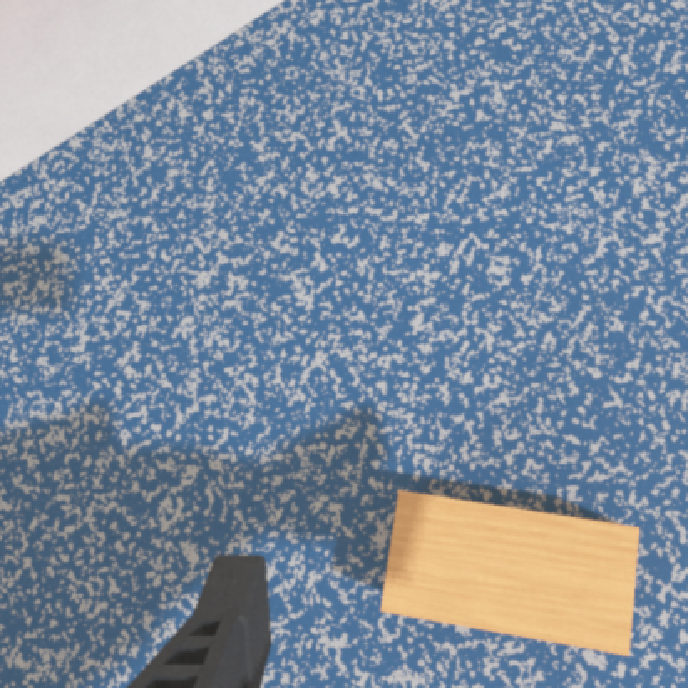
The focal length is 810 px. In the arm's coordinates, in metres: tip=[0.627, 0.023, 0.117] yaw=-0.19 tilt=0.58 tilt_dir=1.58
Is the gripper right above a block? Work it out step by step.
Block: at (513, 571)
Going straight down, the gripper lands at: (525, 558)
Error right in the image ≈ -0.003 m
Error up in the image ≈ -0.004 m
Image right, in the arm's axes = (cos(yaw), sin(yaw)) = (cos(-0.19), sin(-0.19)) = (0.982, -0.189)
Image up, in the arm's axes = (-sin(yaw), cos(yaw)) = (0.189, 0.982)
Move = error right × image right + error up × image up = -0.003 × (0.982, -0.189) + (-0.004) × (0.189, 0.982) = (-0.004, -0.003) m
New position = tip + move = (0.627, 0.023) + (-0.004, -0.003) = (0.623, 0.020) m
Length of the move = √((-0.004)² + (-0.003)²) = 0.005 m
Lined up (within 0.02 m)? 0.005 < 0.02, so yes
